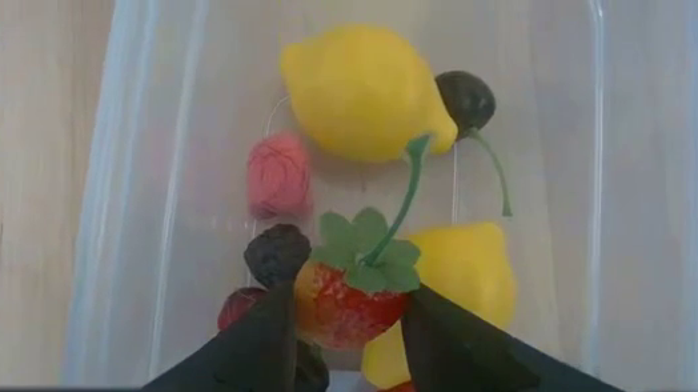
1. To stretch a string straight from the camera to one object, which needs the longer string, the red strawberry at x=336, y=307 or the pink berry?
the pink berry
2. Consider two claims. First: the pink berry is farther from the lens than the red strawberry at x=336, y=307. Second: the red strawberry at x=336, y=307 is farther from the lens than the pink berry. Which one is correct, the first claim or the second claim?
the first claim
